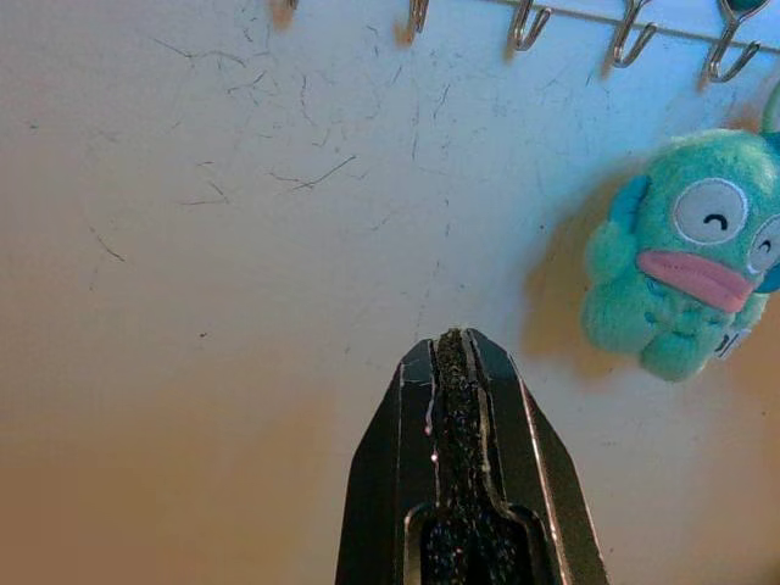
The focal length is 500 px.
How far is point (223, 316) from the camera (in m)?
0.211
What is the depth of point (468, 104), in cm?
18.5
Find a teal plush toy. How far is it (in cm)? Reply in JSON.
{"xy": [680, 261], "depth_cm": 17.3}
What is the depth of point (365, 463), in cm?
7.7
